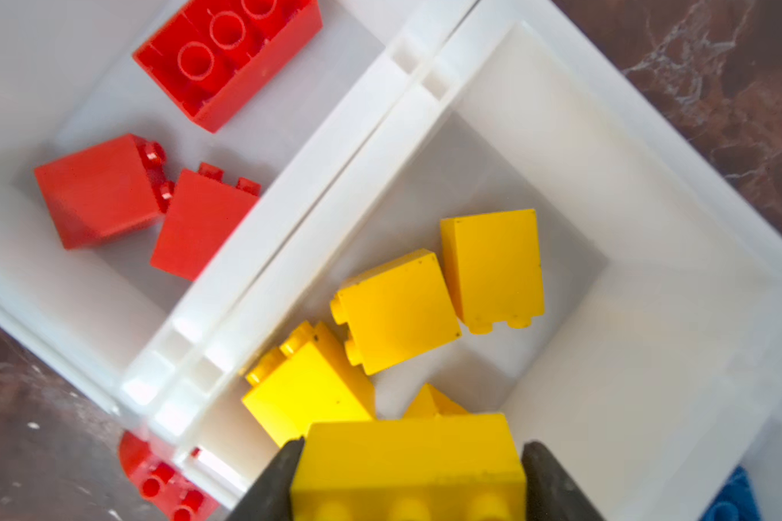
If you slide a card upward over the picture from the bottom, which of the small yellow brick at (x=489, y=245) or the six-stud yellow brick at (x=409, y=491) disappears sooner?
the six-stud yellow brick

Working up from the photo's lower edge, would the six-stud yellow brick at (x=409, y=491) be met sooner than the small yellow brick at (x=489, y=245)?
yes

